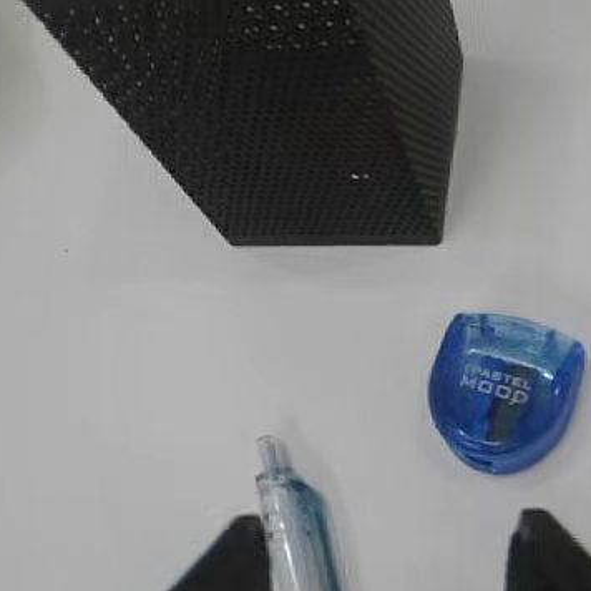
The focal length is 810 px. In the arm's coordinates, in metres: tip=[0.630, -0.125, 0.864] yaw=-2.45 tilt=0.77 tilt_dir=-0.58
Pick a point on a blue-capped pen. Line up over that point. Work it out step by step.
Blue-capped pen: at (307, 565)
Going straight down, the gripper lands at: (479, 570)
Offset right in the picture ≈ -0.044 m
Offset up in the picture ≈ 0.002 m
Picture right, in the arm's axes = (cos(yaw), sin(yaw)) = (cos(-2.45), sin(-2.45)) = (-0.770, -0.638)
Picture up, in the arm's axes = (-sin(yaw), cos(yaw)) = (0.638, -0.770)
Move = offset right * picture right + offset up * picture up = -0.044 * (-0.770, -0.638) + 0.002 * (0.638, -0.770) = (0.035, 0.027) m
New position = tip + move = (0.630, -0.125) + (0.035, 0.027) = (0.665, -0.098) m
Length of the move = sqrt(0.035^2 + 0.027^2) = 0.044 m
Lined up before moving (within 0.02 m)? 0.044 >= 0.02, so no
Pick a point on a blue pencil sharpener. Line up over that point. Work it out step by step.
Blue pencil sharpener: at (507, 392)
Going straight down, the gripper lands at: (479, 570)
Offset right in the picture ≈ 0.012 m
Offset up in the picture ≈ 0.044 m
Picture right, in the arm's axes = (cos(yaw), sin(yaw)) = (cos(-2.45), sin(-2.45)) = (-0.770, -0.638)
Picture up, in the arm's axes = (-sin(yaw), cos(yaw)) = (0.638, -0.770)
Move = offset right * picture right + offset up * picture up = 0.012 * (-0.770, -0.638) + 0.044 * (0.638, -0.770) = (0.019, -0.042) m
New position = tip + move = (0.630, -0.125) + (0.019, -0.042) = (0.649, -0.167) m
Length of the move = sqrt(0.019^2 + (-0.042)^2) = 0.046 m
Lined up before moving (within 0.02 m)? 0.046 >= 0.02, so no
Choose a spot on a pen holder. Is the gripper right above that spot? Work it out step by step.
Pen holder: at (289, 98)
Going straight down, the gripper lands at: (479, 570)
Offset right in the picture ≈ -0.031 m
Offset up in the picture ≈ 0.107 m
Picture right, in the arm's axes = (cos(yaw), sin(yaw)) = (cos(-2.45), sin(-2.45)) = (-0.770, -0.638)
Picture up, in the arm's axes = (-sin(yaw), cos(yaw)) = (0.638, -0.770)
Move = offset right * picture right + offset up * picture up = -0.031 * (-0.770, -0.638) + 0.107 * (0.638, -0.770) = (0.092, -0.063) m
New position = tip + move = (0.630, -0.125) + (0.092, -0.063) = (0.722, -0.188) m
Length of the move = sqrt(0.092^2 + (-0.063)^2) = 0.112 m
Lined up (within 0.02 m)? 0.112 >= 0.02, so no
